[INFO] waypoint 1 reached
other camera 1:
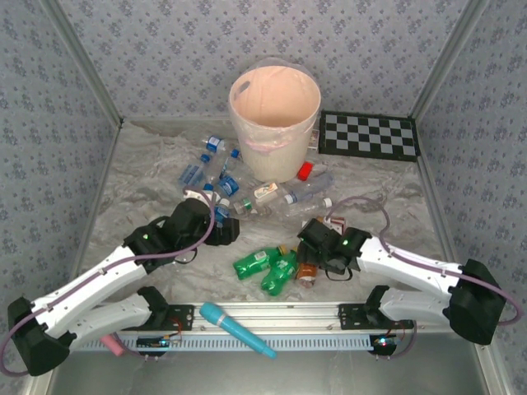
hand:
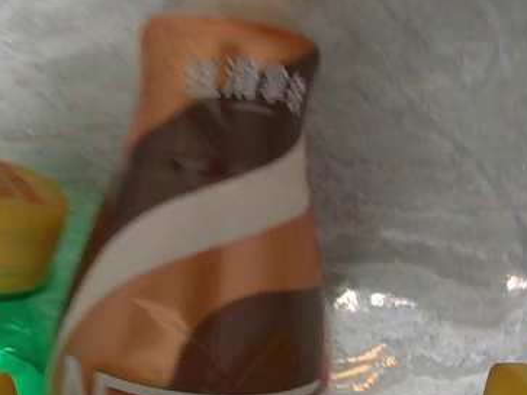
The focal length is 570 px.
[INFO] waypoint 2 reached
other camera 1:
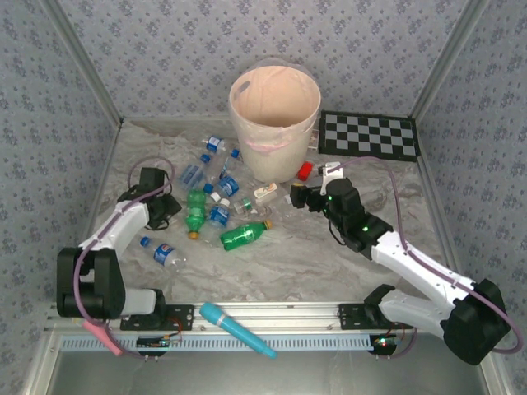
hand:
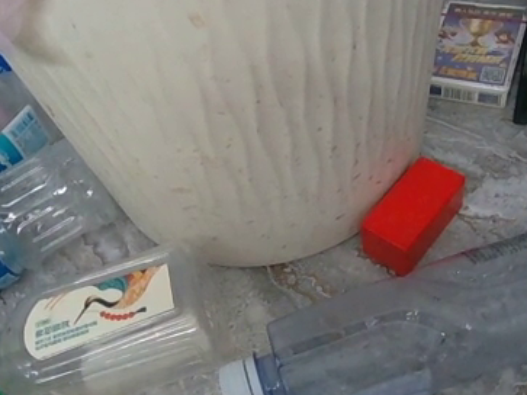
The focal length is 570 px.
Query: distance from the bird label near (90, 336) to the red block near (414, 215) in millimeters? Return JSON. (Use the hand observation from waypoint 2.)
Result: {"result_mm": 177}
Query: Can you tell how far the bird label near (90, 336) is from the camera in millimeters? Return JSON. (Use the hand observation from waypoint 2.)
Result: {"result_mm": 266}
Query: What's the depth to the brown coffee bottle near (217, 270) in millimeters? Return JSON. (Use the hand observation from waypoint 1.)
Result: {"result_mm": 93}
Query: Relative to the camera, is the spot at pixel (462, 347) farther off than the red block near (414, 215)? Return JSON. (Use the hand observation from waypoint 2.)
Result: {"result": false}
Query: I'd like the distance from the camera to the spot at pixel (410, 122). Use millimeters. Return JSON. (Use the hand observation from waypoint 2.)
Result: {"result_mm": 302}
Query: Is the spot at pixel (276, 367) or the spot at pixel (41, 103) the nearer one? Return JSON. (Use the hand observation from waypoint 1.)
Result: {"result": "spot at pixel (276, 367)"}
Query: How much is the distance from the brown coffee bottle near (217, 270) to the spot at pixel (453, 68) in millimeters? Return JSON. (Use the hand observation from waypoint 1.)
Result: {"result_mm": 71}
